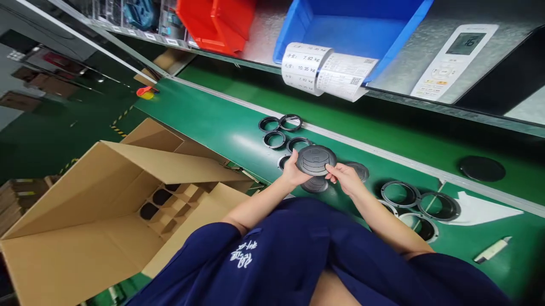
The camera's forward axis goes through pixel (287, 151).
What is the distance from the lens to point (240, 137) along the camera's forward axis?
2.574 feet

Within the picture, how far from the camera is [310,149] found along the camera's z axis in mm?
395

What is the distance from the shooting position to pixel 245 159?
733 millimetres

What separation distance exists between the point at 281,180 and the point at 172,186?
2.964ft

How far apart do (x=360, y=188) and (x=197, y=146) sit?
3.496ft

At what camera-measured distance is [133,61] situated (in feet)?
3.13

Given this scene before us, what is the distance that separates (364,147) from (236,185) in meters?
0.87

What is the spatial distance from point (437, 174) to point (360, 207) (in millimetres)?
460

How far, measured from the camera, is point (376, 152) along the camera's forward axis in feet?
2.02

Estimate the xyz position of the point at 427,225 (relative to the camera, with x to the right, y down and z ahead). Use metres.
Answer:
(0.491, 0.342, 0.476)

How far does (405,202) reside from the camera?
19.88 inches

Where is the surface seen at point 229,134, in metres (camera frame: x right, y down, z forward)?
(-0.350, -0.140, 0.817)

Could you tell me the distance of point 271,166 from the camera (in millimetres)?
676

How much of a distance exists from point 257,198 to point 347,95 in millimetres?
397

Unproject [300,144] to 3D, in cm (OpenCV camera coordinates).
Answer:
(6.1, -4.3, 64.5)

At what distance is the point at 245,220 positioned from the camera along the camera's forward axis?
328 millimetres

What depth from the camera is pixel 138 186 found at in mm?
835
